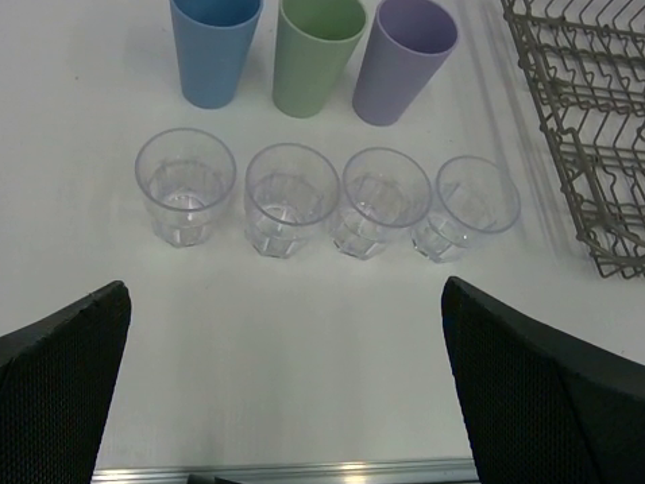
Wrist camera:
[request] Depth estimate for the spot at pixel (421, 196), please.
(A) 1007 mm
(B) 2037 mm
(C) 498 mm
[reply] C
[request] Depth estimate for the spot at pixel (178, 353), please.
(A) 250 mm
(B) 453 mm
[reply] B
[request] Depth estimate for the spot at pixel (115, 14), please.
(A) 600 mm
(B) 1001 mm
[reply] A
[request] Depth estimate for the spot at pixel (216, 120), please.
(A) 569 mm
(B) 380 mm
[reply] A
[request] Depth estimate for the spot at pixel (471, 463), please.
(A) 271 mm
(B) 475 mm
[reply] B
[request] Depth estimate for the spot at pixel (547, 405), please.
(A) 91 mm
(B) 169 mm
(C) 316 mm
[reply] A
